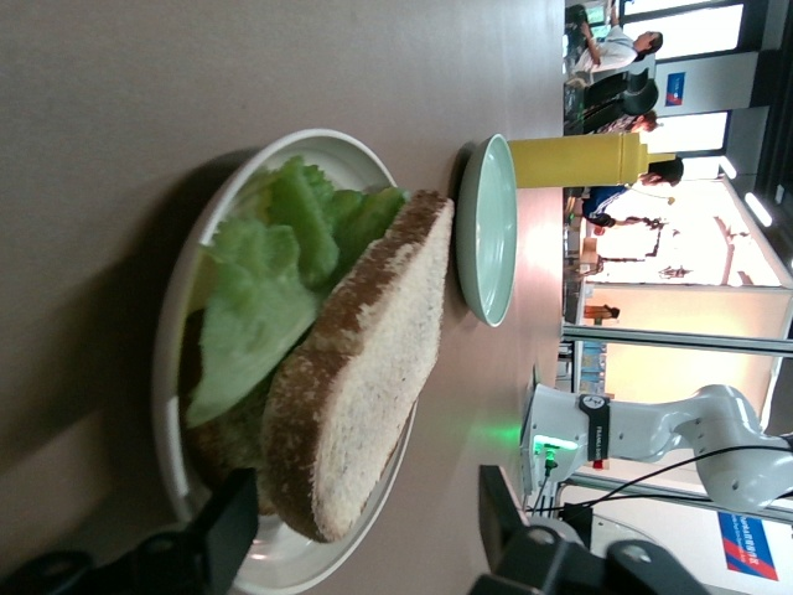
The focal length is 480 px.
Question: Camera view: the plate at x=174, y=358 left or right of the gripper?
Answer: left

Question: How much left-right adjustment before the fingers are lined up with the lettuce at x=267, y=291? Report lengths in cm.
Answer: 3.0 to the left

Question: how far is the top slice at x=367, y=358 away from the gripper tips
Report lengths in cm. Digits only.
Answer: 4.5

